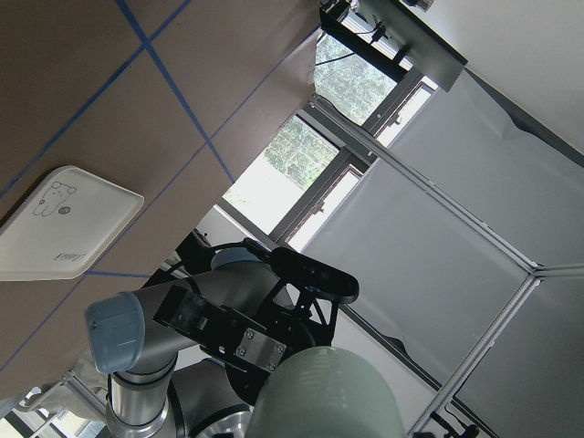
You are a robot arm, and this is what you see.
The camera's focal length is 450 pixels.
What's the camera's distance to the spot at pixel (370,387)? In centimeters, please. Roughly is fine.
22 cm
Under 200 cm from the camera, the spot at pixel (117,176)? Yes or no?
Yes
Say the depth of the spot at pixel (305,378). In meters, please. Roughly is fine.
0.22 m
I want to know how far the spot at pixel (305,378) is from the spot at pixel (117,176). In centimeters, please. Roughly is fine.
67 cm
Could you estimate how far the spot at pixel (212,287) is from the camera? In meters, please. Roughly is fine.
0.49 m
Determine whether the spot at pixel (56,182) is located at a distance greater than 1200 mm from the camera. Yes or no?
No
